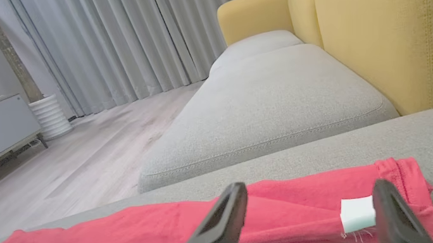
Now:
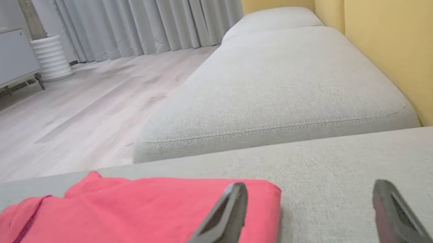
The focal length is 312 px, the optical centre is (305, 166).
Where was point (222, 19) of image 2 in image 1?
[208, 55]
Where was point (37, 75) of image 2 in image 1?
[38, 135]
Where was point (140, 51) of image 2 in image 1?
[134, 97]
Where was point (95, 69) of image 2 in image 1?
[93, 121]
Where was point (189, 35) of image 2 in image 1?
[179, 74]
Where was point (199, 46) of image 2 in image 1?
[189, 83]
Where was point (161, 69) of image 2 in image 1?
[156, 111]
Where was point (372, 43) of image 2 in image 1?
[347, 51]
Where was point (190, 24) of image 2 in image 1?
[178, 64]
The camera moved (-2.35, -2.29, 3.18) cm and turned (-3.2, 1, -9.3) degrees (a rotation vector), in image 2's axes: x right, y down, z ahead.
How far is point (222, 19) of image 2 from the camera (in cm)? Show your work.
In image 1: (208, 55)
Lens distortion: small
Corrected for the turn = (208, 55) rotated by (3.2, -1, 9.3) degrees = (221, 19)
Disparity in x = 221 - 222 = -1 px, too small to triangulate
Depth by eye ≈ 326.3 cm
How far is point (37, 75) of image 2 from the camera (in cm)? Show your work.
In image 1: (38, 135)
Lens distortion: too large to triangulate
Depth by eye ≈ 244.2 cm
